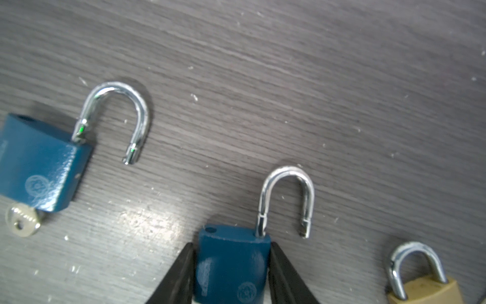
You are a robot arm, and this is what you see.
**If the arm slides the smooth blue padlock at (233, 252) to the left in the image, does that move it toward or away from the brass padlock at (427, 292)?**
Away from

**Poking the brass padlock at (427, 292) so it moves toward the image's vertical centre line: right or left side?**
Right

